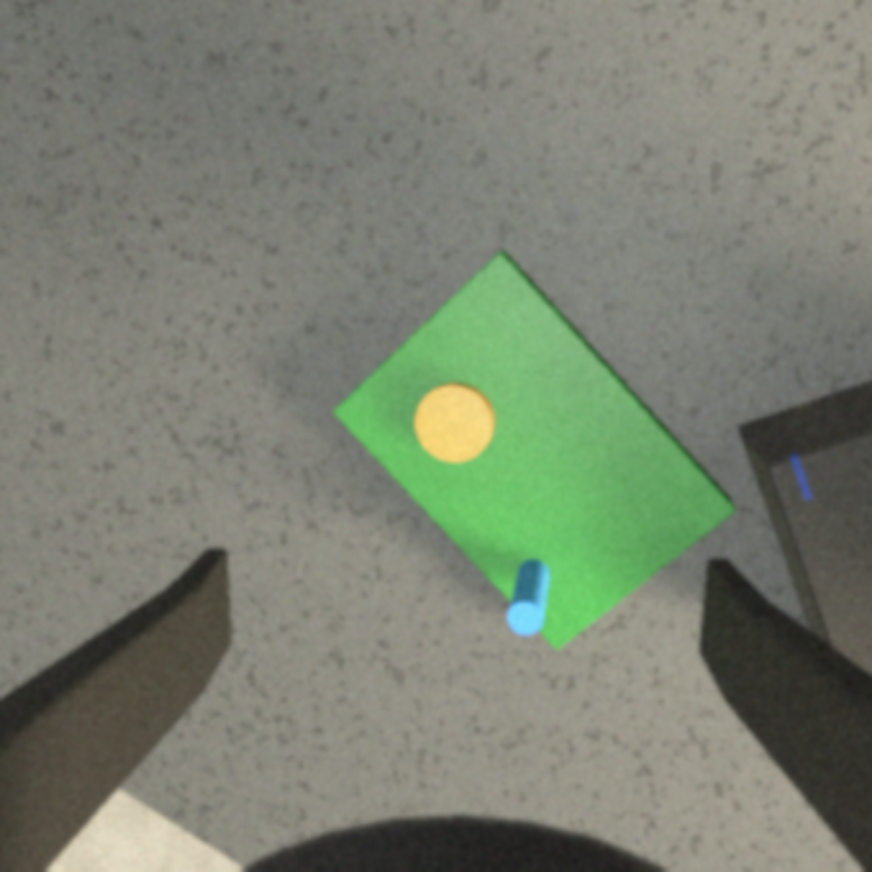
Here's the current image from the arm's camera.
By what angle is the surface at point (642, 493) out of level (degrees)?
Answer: 0
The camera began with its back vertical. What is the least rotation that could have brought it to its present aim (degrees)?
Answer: 73
